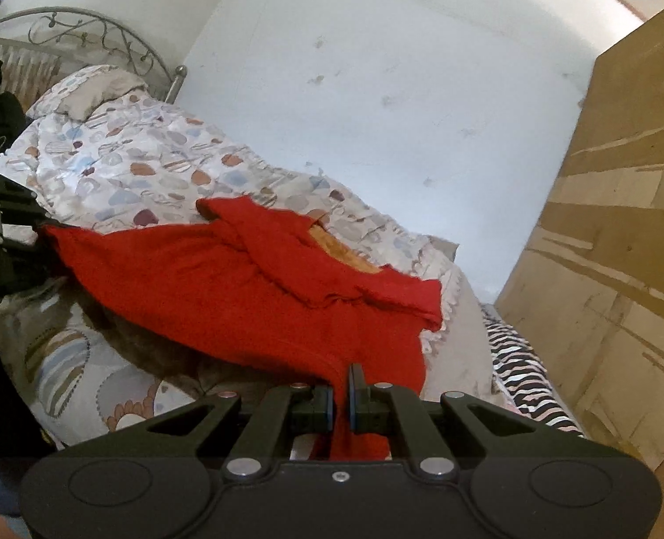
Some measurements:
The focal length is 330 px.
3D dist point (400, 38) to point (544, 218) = 122 cm.
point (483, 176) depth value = 150 cm.
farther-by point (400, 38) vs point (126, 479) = 141 cm.
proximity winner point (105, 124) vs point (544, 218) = Point (105, 124).
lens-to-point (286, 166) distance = 172 cm.
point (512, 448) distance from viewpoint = 5 cm.
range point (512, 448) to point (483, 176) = 170 cm.
